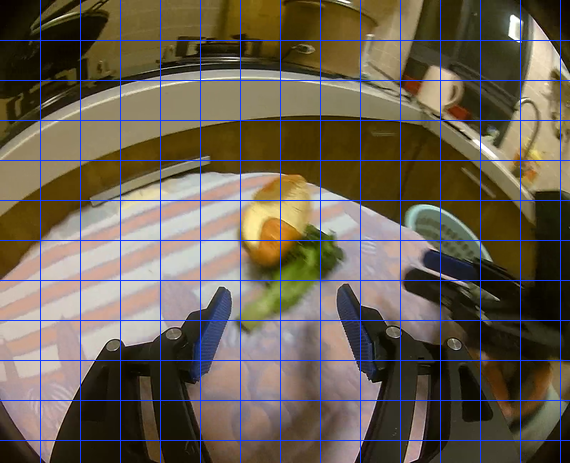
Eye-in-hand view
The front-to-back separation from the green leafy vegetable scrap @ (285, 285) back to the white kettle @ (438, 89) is 0.476 m.
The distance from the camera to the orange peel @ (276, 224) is 0.150 m.
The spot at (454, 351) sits 0.055 m from the camera.
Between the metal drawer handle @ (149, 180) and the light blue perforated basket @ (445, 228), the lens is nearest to the metal drawer handle.
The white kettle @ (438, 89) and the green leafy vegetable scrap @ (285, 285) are 1.069 m apart.
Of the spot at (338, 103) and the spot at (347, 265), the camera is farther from the spot at (338, 103).
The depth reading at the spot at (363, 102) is 0.316 m.
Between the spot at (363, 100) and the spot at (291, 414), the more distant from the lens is the spot at (363, 100).
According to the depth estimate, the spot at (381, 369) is 0.060 m from the camera.
